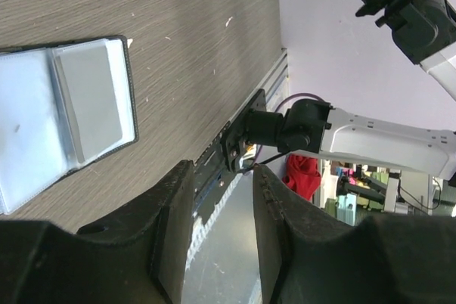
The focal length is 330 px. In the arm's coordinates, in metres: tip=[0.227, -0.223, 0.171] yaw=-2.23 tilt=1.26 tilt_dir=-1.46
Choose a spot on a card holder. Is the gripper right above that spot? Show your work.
Card holder: at (29, 160)
Spot straight below the gripper: (21, 139)
Gap right in the picture ~ 0.005 m
Gap up in the picture ~ -0.016 m
Picture right, in the arm's axes = (cos(yaw), sin(yaw)) = (cos(-2.23), sin(-2.23)) = (-0.612, -0.790)
Picture up, in the arm's axes = (-sin(yaw), cos(yaw)) = (0.790, -0.612)
Move = gap right * picture right + gap up * picture up = 0.005 * (-0.612, -0.790) + (-0.016) * (0.790, -0.612) = (-0.016, 0.006) m
Target = tip + move = (0.227, -0.223) + (-0.016, 0.006) = (0.211, -0.217) m
Distance to move = sqrt((-0.016)**2 + 0.006**2) = 0.017 m
Lined up (within 0.02 m)? 0.017 < 0.02, so yes
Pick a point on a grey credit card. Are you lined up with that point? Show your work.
Grey credit card: at (83, 69)
Spot straight below the gripper: (21, 139)
Gap right in the picture ~ 0.053 m
Gap up in the picture ~ 0.045 m
Picture right, in the arm's axes = (cos(yaw), sin(yaw)) = (cos(-2.23), sin(-2.23)) = (-0.612, -0.790)
Picture up, in the arm's axes = (-sin(yaw), cos(yaw)) = (0.790, -0.612)
Move = gap right * picture right + gap up * picture up = 0.053 * (-0.612, -0.790) + 0.045 * (0.790, -0.612) = (0.003, -0.069) m
Target = tip + move = (0.227, -0.223) + (0.003, -0.069) = (0.230, -0.292) m
Distance to move = sqrt(0.003**2 + (-0.069)**2) = 0.069 m
Lined up (within 0.02 m)? 0.069 >= 0.02, so no
